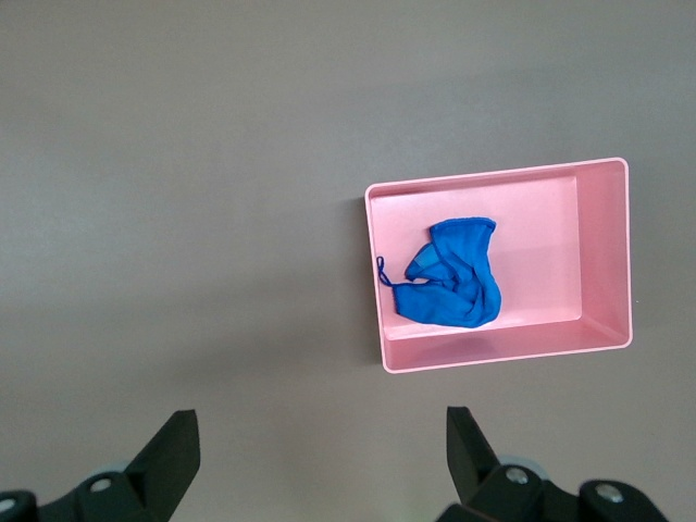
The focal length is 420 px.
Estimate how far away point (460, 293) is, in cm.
61.0
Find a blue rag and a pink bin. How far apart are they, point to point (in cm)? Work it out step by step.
Blue rag: pixel (460, 294), depth ≈ 61.0 cm
Pink bin: pixel (559, 241), depth ≈ 61.8 cm
Offset in the image plane ≈ 16.7 cm
Depth offset = 61.8 - 61.0 = 0.8 cm
Distance = sqrt(offset in the image plane^2 + depth offset^2) = sqrt(16.7^2 + 0.8^2) = 16.7 cm
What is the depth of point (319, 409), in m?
0.657
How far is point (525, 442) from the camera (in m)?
0.662
